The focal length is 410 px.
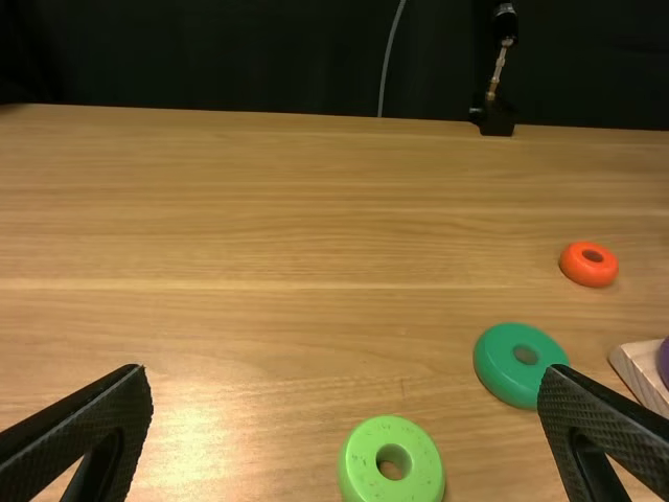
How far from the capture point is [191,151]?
47.3 centimetres

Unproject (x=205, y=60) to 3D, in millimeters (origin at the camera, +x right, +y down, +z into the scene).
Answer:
(-205, -292, 629)

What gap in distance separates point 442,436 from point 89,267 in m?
0.280

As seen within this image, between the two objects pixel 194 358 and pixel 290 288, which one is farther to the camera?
pixel 290 288

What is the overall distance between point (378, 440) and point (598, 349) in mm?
183

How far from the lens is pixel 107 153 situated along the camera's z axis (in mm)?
457

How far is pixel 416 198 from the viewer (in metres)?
0.426

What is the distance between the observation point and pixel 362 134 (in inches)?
21.32

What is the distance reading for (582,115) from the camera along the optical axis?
71.4 centimetres

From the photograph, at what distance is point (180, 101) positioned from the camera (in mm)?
665

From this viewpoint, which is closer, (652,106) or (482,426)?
(482,426)

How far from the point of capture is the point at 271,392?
0.242 m

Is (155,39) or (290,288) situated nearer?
(290,288)

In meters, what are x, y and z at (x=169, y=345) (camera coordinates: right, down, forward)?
(-0.108, 0.062, 0.263)

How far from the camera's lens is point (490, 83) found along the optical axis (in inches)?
22.77

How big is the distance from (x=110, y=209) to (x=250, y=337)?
20.5cm

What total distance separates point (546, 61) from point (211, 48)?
53.4 cm

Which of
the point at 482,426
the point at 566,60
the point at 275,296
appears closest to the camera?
the point at 482,426

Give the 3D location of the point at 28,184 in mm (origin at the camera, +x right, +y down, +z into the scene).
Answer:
(-303, -63, 397)

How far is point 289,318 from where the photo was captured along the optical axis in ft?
0.945

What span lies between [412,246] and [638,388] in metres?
0.187

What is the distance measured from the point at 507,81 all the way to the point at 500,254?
451mm

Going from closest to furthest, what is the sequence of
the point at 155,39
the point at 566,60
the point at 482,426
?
the point at 482,426 → the point at 155,39 → the point at 566,60
